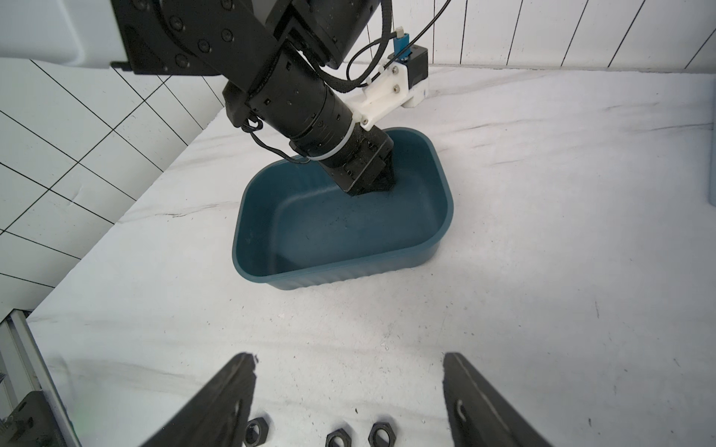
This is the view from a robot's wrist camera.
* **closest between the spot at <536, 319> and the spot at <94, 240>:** spot at <536, 319>
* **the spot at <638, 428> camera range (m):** 0.182
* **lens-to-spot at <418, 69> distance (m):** 0.225
